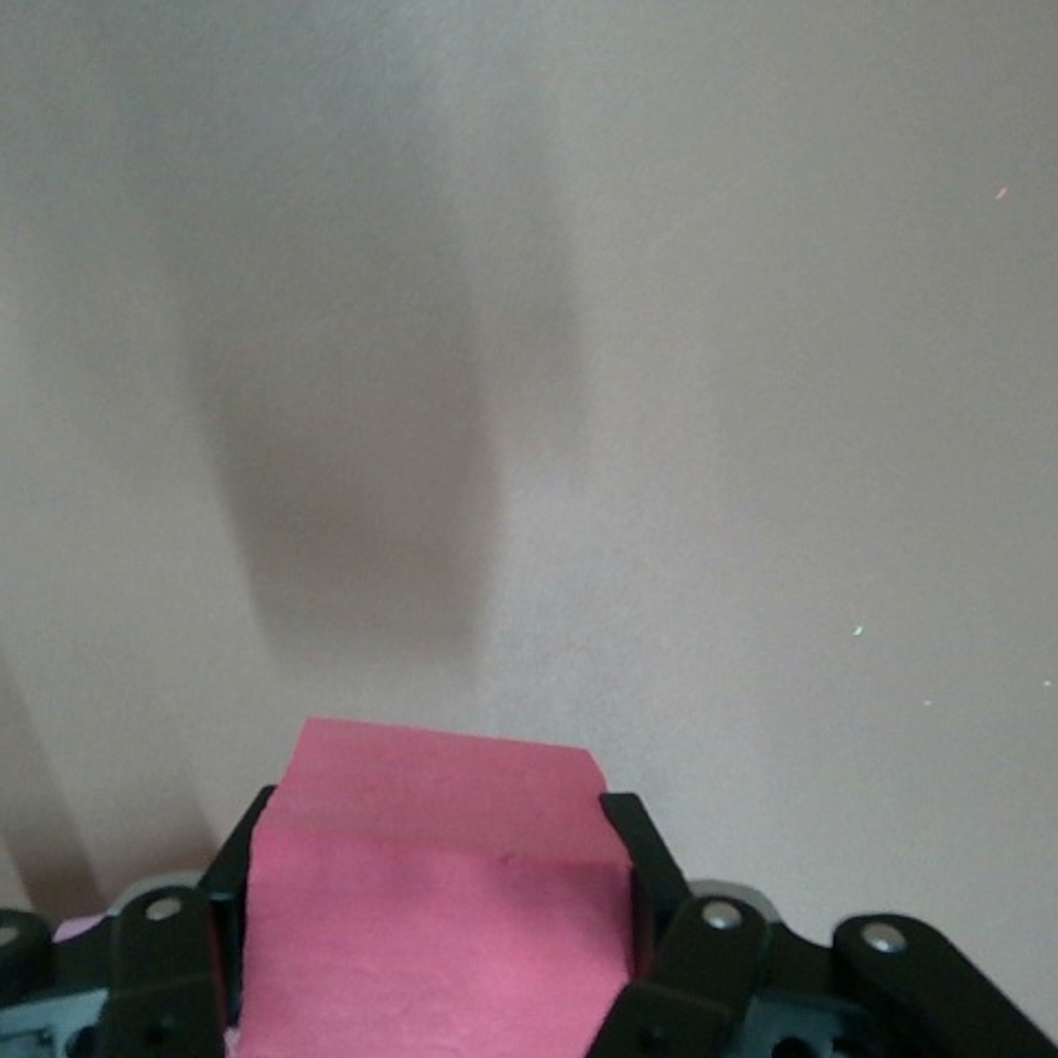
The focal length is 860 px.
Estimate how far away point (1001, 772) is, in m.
0.285
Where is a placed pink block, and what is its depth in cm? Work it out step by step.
Location: (441, 876)
Edge pixels: (250, 889), (629, 889)
Size in the image = 629 − 250 = 379 px
Physical size ≈ 5.4 cm
Distance from the camera = focal length × physical size ÷ size in the image = 860 × 5.4 ÷ 379 = 12.3 cm
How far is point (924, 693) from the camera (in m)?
0.275
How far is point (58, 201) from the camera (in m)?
0.222
